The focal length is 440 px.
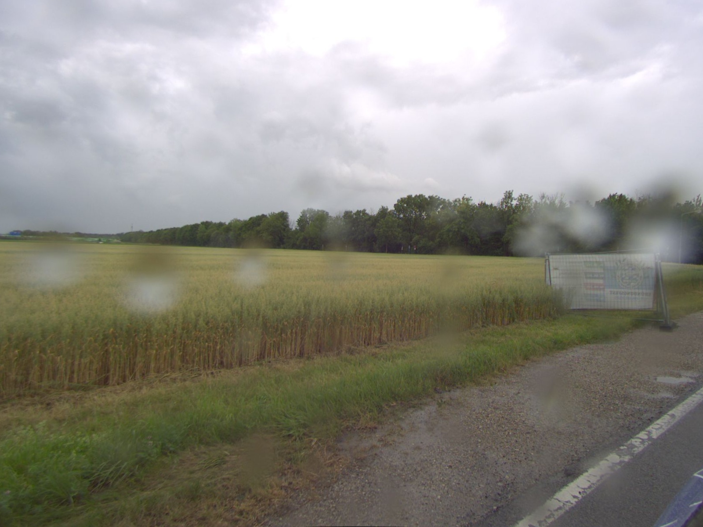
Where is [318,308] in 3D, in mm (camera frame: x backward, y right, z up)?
(-7756, -588, -763)

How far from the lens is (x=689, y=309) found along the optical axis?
14367 mm

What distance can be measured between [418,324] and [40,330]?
6.83 metres

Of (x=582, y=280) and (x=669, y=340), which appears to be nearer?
(x=669, y=340)

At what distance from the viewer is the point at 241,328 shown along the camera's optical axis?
7.11 meters

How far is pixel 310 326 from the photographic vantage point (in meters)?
7.71

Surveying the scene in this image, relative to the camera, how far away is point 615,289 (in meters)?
13.9

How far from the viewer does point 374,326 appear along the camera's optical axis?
875cm

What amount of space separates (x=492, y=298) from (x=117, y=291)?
8.71 m

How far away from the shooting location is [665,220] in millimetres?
69994

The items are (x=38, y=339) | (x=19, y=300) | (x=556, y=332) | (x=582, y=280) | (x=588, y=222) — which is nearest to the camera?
(x=38, y=339)

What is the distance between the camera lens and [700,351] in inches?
298

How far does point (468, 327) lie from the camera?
1049 cm

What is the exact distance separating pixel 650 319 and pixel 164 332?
1235 centimetres

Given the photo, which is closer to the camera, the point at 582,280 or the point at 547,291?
the point at 547,291

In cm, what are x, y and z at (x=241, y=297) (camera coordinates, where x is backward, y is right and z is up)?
(-779, -195, -59)

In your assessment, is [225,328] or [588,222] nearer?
[225,328]

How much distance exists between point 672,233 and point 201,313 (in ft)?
268

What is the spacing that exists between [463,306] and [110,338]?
737cm

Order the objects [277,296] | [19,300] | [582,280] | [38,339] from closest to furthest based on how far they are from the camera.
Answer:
[38,339] < [19,300] < [277,296] < [582,280]

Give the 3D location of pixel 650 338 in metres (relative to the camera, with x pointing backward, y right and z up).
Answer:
(-9.22, 6.37, -1.54)

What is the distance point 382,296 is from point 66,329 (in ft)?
18.5

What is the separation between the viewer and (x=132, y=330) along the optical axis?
6.15 meters
